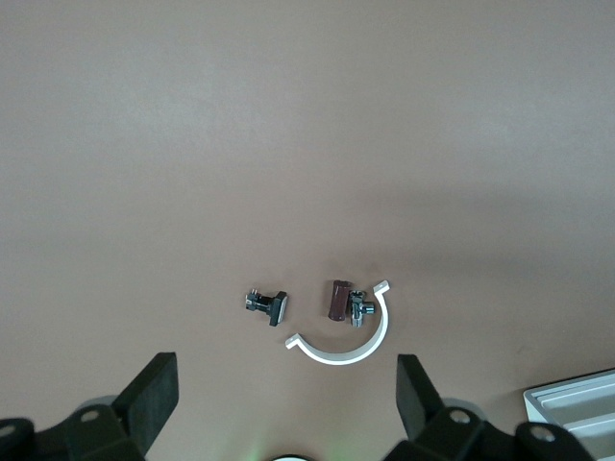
1. Which lies at the greater depth: the point at (x=332, y=86) or the point at (x=39, y=334)?
the point at (x=39, y=334)
2. Is the point at (x=476, y=148) nearer than 50 inches to the camera or not? (Y/N)
Y
3. The point at (x=106, y=311) is it farther from camera than the point at (x=32, y=55)? (Y/N)
Y
4. Roughly how far is the point at (x=476, y=148) from the point at (x=332, y=86) in the actual scene?
9.3 inches
5. How far away from the viewer does the point at (x=479, y=48) sit?
21.0 inches
6. If I drew a straight line from the point at (x=293, y=155) to the point at (x=479, y=48), how long would it be?
12.2 inches
